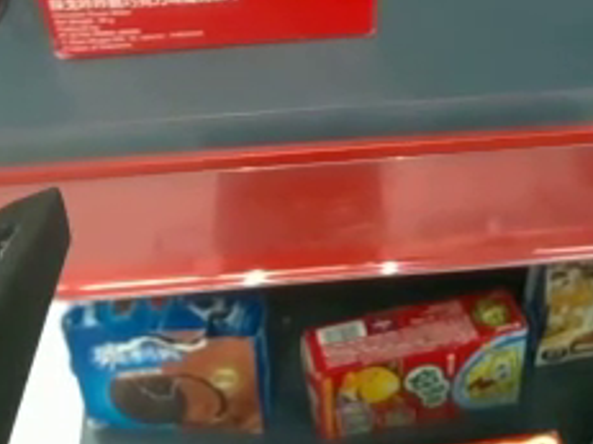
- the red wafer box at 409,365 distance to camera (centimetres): 47
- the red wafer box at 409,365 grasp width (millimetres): 71
